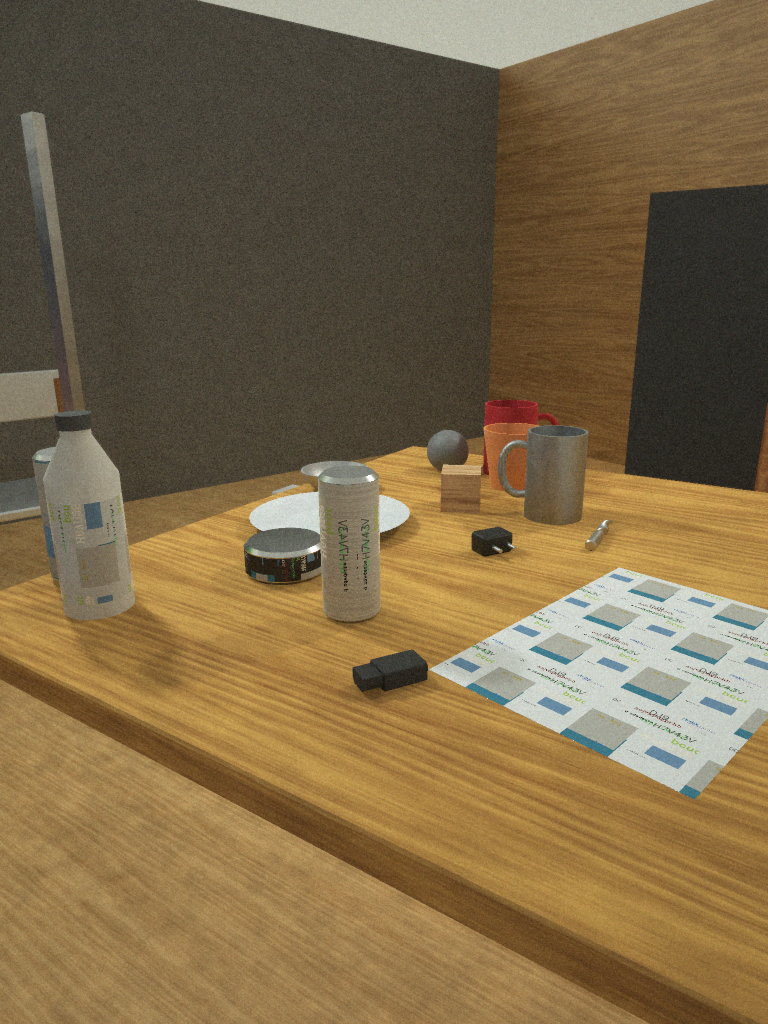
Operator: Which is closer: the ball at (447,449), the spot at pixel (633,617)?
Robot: the spot at pixel (633,617)
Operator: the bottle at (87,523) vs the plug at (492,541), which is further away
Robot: the plug
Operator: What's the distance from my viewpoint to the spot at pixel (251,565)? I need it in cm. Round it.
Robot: 73cm
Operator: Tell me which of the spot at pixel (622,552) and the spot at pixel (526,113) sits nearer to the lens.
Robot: the spot at pixel (622,552)
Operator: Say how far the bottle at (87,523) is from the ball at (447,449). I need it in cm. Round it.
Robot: 61cm
